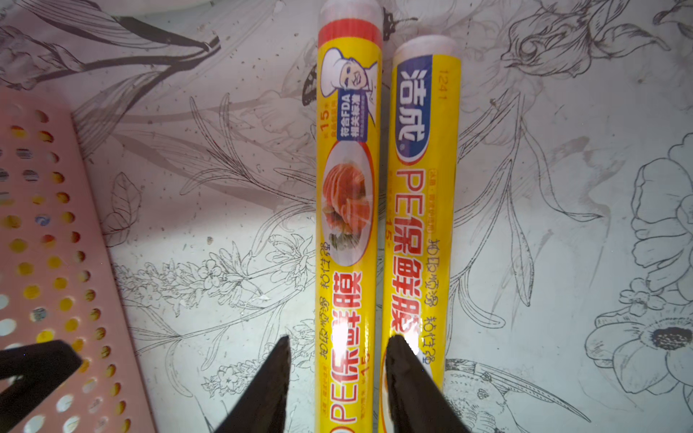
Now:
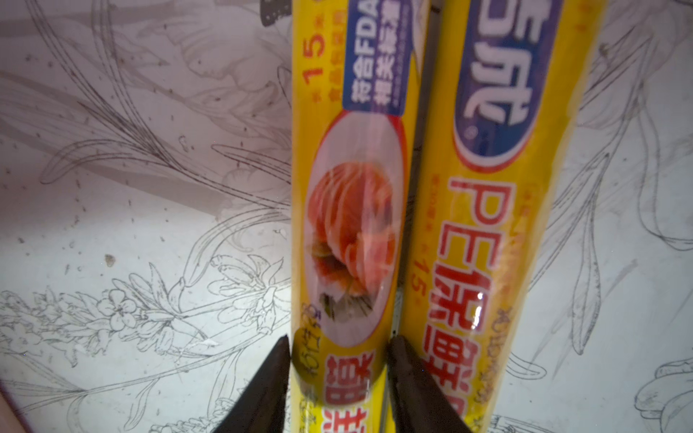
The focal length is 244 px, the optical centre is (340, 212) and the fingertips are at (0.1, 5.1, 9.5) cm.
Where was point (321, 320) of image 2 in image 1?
[330, 250]
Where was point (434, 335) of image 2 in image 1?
[397, 261]
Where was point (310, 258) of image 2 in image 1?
[324, 215]
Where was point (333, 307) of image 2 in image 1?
[336, 241]
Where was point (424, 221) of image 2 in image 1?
[388, 197]
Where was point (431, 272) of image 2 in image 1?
[392, 224]
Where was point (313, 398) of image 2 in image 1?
[327, 304]
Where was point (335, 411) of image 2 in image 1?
[339, 311]
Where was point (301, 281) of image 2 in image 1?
[320, 231]
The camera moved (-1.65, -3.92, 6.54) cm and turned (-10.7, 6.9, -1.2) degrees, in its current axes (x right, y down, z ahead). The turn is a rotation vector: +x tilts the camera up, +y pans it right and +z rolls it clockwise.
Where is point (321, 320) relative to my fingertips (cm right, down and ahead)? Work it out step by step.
Same point in image 1: (330, 250)
Lens distortion: small
Without the rotation = (330, 250) rotated by (10.7, -6.9, 1.2) degrees = (300, 204)
Shift in y = 204 − 320 = -116 px
Pixels from centre = 204 − 212 = -8 px
Depth = (focal length × move down − pixels from centre × move ahead) ÷ shift = (244 × (-3.92) − (-8) × 6.54) ÷ (-116) = (-956.48 − (-52.32)) ÷ (-116) = -904.16 ÷ (-116) = 7.8 cm
Right of the camera ≈ -0.6 cm
Down from the camera ≈ 3.2 cm
From the fingertips = (right, down, depth) − fingertips = (-0.6, 3.2, 7.8) − (0.1, 5.1, 9.5) = (-0.7, -1.9, -1.7) cm
Is that point where the fingertips would close? no
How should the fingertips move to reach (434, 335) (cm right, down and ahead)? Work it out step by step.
Same point in image 1: (397, 261)
Lens distortion: small
Without the rotation = (397, 261) rotated by (10.7, -6.9, 1.2) degrees = (365, 215)
Shift in y = 215 − 335 = -120 px
Pixels from centre = 215 − 212 = 3 px
Depth = (focal length × move down − pixels from centre × move ahead) ÷ shift = (244 × (-3.92) − 3 × 6.54) ÷ (-120) = (-956.48 − 19.62) ÷ (-120) = -976.1 ÷ (-120) = 8.1 cm
Right of the camera ≈ 3.1 cm
Down from the camera ≈ 3.8 cm
From the fingertips = (right, down, depth) − fingertips = (3.1, 3.8, 8.1) − (0.1, 5.1, 9.5) = (3.0, -1.3, -1.4) cm
Is that point where the fingertips would close? maybe
